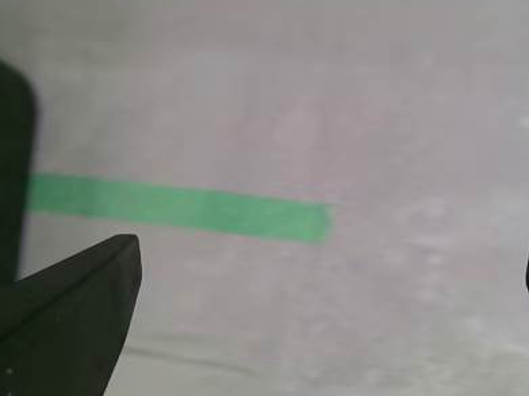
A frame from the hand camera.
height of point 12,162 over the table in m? 0.016
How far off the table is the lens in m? 0.253
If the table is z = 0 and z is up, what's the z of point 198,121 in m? 0.000
